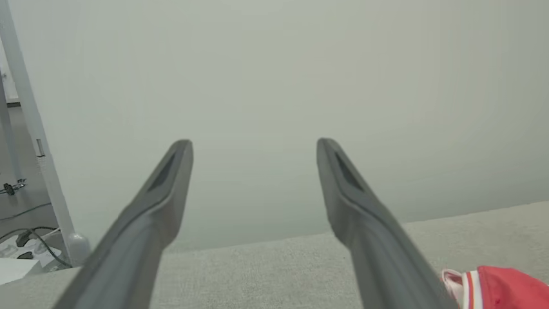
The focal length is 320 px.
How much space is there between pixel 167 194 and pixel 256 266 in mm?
330

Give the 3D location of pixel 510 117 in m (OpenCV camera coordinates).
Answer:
(0.450, -0.073, 0.637)

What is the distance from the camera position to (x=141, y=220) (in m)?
0.07

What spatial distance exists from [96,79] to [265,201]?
1.267 ft

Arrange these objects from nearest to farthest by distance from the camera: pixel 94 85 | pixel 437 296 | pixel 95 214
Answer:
pixel 437 296
pixel 94 85
pixel 95 214

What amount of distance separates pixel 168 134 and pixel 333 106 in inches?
11.87

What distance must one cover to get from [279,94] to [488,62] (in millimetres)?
375

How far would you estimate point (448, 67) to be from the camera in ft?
1.88

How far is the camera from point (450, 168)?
66.7cm

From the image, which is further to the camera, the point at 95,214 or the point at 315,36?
the point at 95,214

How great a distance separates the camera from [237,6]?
0.48 m

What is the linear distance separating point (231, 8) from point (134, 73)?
0.20 metres

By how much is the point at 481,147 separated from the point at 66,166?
2.634ft

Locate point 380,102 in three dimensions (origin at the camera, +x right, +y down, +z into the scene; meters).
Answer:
(0.190, -0.094, 0.584)

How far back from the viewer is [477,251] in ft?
1.32

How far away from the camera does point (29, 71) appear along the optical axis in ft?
1.55

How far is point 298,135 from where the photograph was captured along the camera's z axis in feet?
1.93

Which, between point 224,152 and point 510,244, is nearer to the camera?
point 510,244

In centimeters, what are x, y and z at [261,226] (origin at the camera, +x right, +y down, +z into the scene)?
(-2.7, 14.6, 66.2)

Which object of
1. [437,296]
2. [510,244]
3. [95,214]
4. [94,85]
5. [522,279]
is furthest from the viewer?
[95,214]

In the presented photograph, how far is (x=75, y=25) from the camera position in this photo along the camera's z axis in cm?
45.4

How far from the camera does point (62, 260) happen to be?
0.85 m

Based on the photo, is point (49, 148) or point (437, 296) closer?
point (437, 296)
